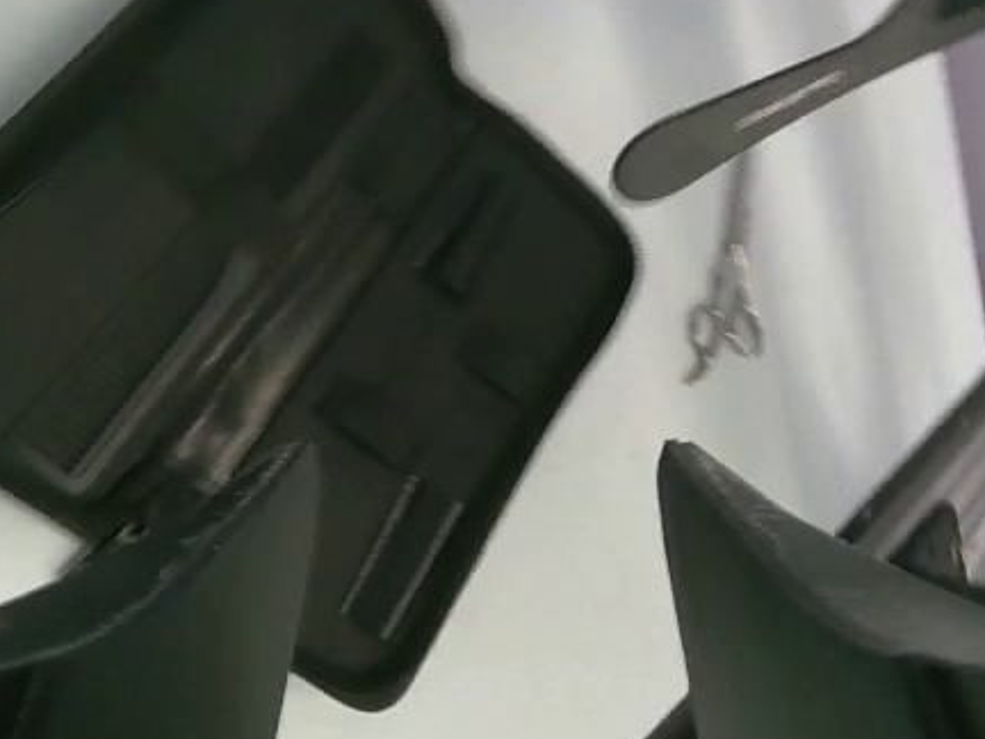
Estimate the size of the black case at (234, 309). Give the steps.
True size ≈ 22.4 cm
Edges: (87, 538), (432, 4)
Size in pixels = √((432 - 87)² + (538 - 4)²) = 636 px
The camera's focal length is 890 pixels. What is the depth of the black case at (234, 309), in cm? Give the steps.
Depth = focal length × true size / size in pixels = 890 × 22.4 / 636 = 31.3 cm
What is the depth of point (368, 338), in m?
0.324
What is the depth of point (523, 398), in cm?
35.3
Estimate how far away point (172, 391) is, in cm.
27.6
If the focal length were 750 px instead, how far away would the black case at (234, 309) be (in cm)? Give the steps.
Depth = focal length × true size / size in pixels = 750 × 22.4 / 636 = 26.4 cm
